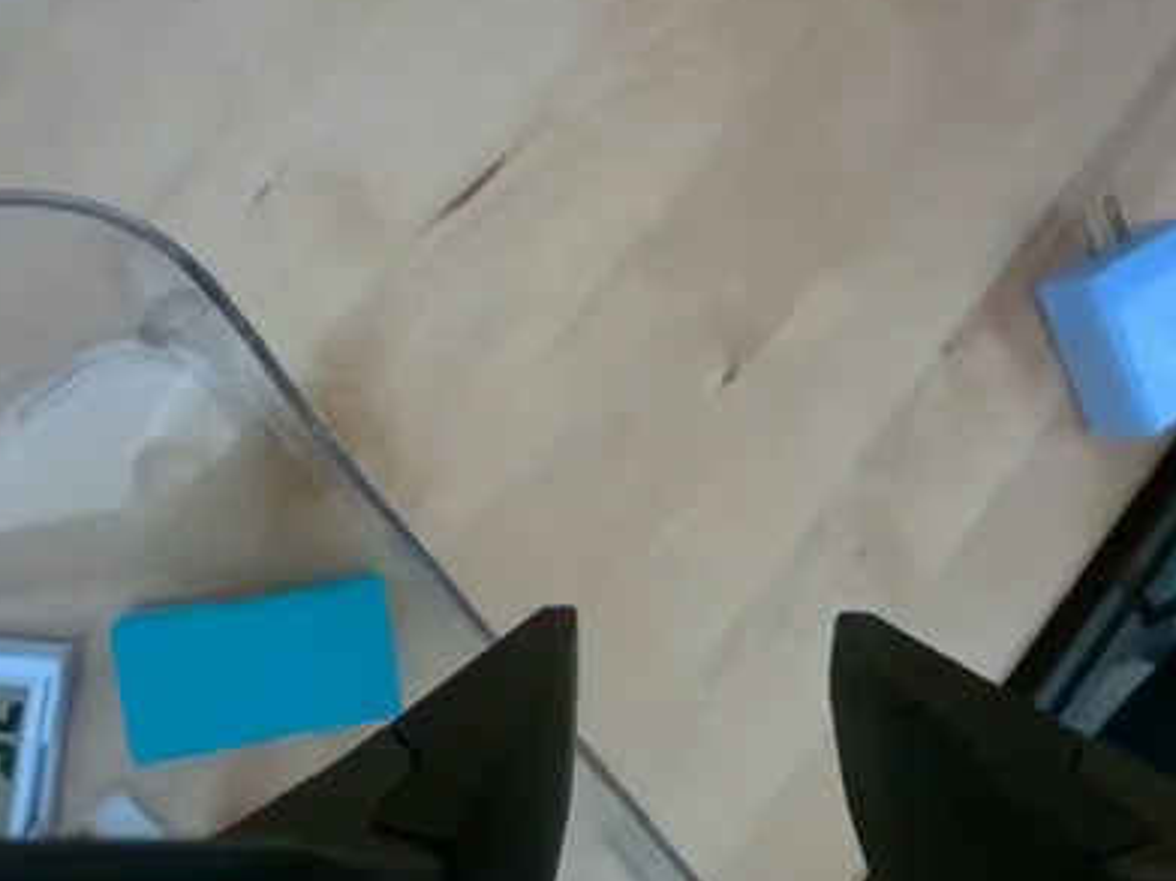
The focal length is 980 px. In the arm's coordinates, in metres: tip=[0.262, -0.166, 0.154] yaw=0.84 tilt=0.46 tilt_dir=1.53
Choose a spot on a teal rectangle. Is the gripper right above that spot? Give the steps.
Teal rectangle: pixel (257, 663)
Spot straight below the gripper: (437, 518)
Error right in the image ≈ -0.046 m
Error up in the image ≈ -0.031 m
Image right, in the arm's axes = (cos(yaw), sin(yaw)) = (cos(0.84), sin(0.84)) = (0.667, 0.745)
Image up, in the arm's axes = (-sin(yaw), cos(yaw)) = (-0.745, 0.667)
Move = error right · image right + error up · image up = -0.046 · (0.667, 0.745) + (-0.031) · (-0.745, 0.667) = (-0.008, -0.055) m
Goal = tip + move = (0.262, -0.166) + (-0.008, -0.055) = (0.254, -0.221) m
Length of the move = √((-0.008)² + (-0.055)²) = 0.056 m
Lined up (within 0.02 m)? 0.056 ≥ 0.02, so no
